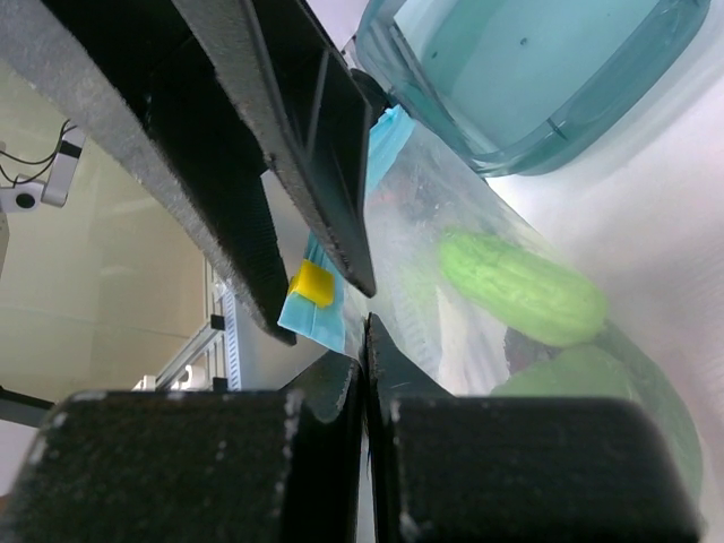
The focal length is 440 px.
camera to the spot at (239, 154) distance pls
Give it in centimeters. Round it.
14cm
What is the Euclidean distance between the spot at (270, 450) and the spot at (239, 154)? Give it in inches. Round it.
5in
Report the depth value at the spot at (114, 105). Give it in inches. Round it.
5in
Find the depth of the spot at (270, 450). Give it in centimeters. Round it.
3cm
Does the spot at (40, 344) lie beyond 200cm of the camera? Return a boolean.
false
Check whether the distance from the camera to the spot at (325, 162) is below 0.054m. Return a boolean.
false
